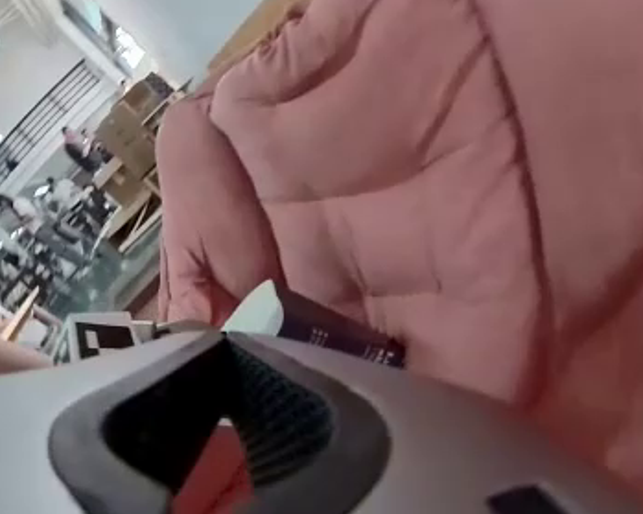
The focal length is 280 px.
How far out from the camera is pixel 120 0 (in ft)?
3.87

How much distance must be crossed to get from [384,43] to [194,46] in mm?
1890

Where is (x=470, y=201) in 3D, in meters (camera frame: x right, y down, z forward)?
(0.129, -0.042, 0.240)

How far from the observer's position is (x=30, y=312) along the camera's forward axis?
1.04m

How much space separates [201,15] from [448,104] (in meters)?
1.63

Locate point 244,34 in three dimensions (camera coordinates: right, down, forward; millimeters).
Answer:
(-300, -1045, 1017)

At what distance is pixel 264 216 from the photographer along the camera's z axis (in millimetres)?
384

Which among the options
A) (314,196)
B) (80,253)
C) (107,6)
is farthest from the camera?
(80,253)

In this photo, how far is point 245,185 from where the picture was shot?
0.38 meters

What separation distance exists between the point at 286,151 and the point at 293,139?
20 millimetres

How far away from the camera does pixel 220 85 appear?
0.30 meters

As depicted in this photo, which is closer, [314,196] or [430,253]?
[430,253]

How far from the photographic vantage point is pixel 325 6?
21.0 centimetres

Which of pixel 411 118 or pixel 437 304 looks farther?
pixel 437 304

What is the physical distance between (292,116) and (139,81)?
1995mm

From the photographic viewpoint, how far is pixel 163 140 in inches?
14.34

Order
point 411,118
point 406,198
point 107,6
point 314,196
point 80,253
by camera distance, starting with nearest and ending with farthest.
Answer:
point 411,118, point 406,198, point 314,196, point 107,6, point 80,253

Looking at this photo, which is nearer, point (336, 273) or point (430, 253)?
point (430, 253)

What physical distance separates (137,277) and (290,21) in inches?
71.12

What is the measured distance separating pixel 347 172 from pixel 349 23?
0.15 meters

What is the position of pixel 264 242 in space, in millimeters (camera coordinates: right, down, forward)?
(-76, -19, 377)

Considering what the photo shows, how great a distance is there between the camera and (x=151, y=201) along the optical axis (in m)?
1.96

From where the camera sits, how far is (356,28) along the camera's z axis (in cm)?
21.2
